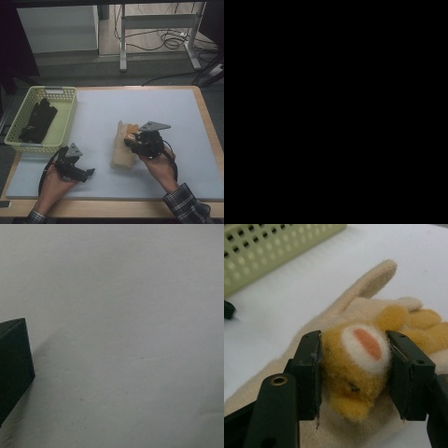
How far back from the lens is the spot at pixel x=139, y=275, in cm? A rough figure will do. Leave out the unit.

11

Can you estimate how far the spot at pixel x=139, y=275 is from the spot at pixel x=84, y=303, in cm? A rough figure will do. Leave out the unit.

3

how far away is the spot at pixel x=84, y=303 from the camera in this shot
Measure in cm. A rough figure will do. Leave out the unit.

11

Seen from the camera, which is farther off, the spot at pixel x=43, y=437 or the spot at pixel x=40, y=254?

spot at pixel x=40, y=254

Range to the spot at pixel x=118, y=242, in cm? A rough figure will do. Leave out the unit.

12

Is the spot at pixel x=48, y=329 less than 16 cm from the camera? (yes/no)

yes

